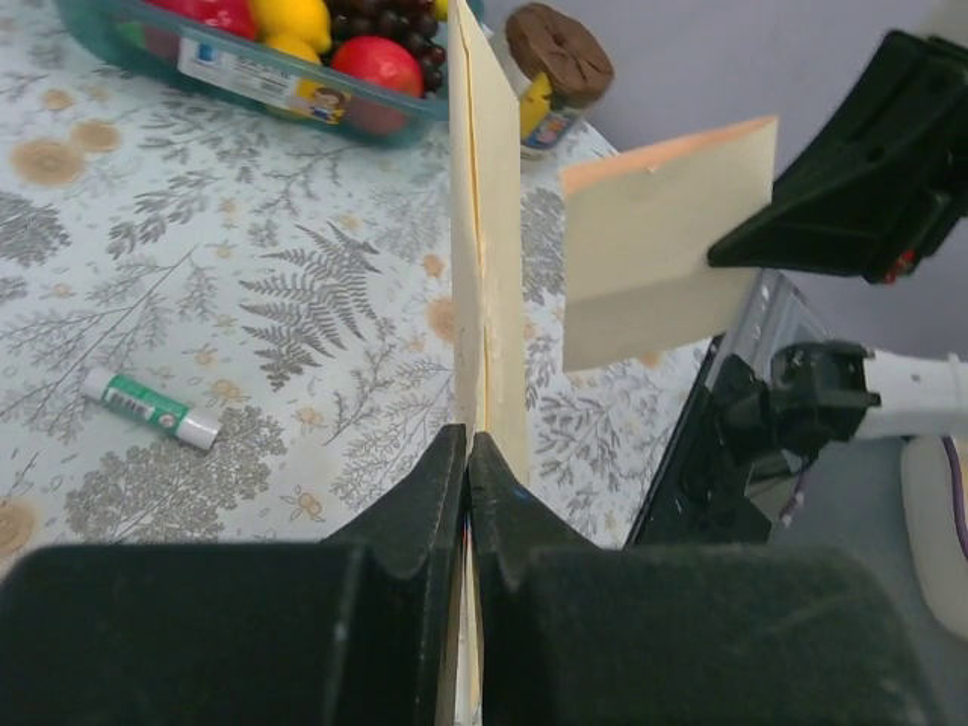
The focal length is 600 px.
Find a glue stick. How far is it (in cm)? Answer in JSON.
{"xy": [126, 397], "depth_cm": 35.7}
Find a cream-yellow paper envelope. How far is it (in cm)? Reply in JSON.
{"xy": [646, 210], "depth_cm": 27.2}
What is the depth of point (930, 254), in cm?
28.8
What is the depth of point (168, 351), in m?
0.396
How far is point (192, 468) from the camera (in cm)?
37.5
